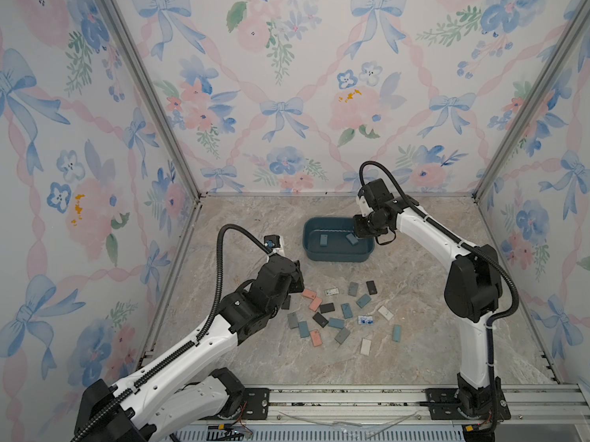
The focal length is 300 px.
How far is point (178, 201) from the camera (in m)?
1.15
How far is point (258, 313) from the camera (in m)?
0.55
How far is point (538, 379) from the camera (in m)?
0.80
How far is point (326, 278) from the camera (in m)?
0.98
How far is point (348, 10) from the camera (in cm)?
77.4
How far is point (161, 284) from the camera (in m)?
1.01
